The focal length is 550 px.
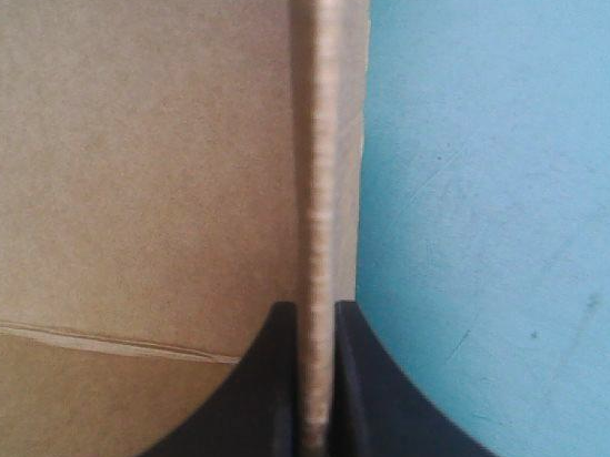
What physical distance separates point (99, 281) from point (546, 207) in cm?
25.1

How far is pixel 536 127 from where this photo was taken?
32.6 centimetres

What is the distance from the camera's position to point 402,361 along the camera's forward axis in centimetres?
32.8

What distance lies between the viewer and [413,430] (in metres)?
0.074

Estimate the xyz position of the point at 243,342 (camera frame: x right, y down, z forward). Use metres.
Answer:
(-0.021, 0.039, 0.191)

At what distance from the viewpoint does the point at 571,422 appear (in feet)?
1.022

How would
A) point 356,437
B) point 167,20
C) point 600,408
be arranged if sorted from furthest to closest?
point 600,408 > point 167,20 > point 356,437

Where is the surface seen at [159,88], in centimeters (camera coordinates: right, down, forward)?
(-4.4, -4.3, 16.6)

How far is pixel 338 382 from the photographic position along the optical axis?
0.091 metres

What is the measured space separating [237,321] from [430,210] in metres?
0.180

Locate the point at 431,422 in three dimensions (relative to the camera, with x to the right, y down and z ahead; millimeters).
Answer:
(17, 26, 77)

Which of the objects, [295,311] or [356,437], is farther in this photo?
[295,311]

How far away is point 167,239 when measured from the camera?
0.181 meters

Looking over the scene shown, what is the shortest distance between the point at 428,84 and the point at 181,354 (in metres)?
0.229

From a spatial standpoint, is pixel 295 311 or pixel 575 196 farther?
pixel 575 196

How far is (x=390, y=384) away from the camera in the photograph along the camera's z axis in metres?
0.087

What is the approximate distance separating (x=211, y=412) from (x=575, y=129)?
31.0 centimetres

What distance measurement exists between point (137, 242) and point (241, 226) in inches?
1.41

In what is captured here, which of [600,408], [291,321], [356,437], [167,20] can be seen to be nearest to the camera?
[356,437]

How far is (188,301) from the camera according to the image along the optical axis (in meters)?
0.188

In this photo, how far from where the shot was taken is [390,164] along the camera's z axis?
13.29 inches

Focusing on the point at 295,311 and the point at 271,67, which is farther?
the point at 271,67

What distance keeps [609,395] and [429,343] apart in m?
0.099
